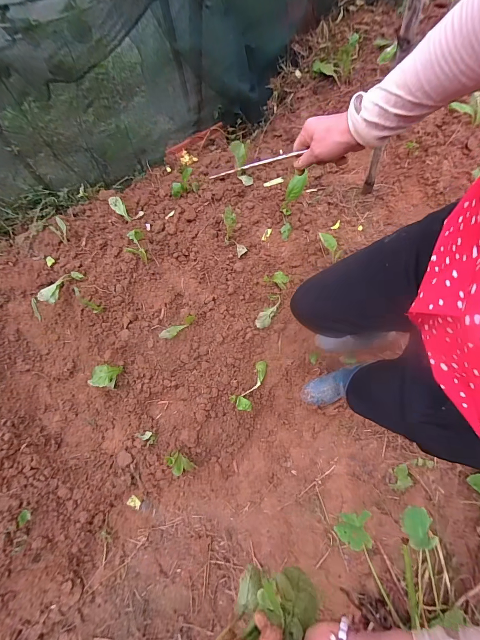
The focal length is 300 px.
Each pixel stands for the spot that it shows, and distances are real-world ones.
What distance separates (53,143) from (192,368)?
4.361 feet

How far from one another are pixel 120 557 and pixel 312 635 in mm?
931

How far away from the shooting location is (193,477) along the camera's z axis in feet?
3.291

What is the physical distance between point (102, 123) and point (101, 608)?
196.3 centimetres

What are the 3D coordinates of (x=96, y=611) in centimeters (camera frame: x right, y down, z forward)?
(-42.2, 85.4, 87.6)

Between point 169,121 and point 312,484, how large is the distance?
82.01 inches

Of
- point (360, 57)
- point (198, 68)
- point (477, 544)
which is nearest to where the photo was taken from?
point (477, 544)

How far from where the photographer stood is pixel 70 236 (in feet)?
4.272

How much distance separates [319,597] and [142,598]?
0.520 metres

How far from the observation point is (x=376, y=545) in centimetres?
79.9

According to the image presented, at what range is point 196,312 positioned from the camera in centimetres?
111.2

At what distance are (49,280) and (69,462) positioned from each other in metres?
0.734

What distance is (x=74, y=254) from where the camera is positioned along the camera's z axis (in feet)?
4.101

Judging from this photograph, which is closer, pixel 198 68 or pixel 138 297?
pixel 138 297

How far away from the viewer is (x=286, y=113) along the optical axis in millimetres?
1588

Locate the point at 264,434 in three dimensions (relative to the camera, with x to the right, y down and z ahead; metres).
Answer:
(0.084, 0.395, 1.028)

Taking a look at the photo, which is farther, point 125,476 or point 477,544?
point 125,476

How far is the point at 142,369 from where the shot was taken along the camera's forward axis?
1063mm

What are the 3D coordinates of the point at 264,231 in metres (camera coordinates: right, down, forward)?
(0.105, -0.373, 1.258)

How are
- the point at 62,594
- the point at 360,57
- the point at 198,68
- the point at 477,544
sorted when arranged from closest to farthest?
the point at 477,544 → the point at 62,594 → the point at 198,68 → the point at 360,57

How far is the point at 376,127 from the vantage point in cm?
37.3

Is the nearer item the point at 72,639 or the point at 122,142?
the point at 72,639

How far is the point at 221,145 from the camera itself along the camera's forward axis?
171.0cm
